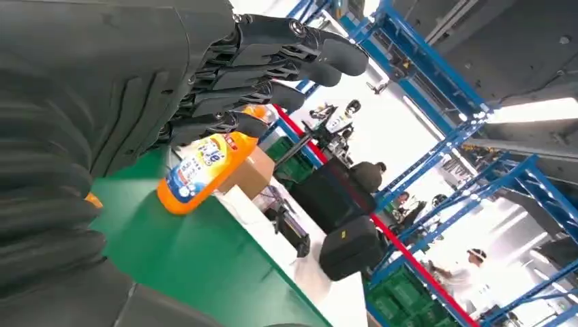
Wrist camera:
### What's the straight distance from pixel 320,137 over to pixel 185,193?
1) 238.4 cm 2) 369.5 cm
2

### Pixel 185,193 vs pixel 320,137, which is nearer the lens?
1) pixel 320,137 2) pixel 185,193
2

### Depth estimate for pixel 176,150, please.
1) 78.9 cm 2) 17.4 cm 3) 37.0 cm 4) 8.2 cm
1

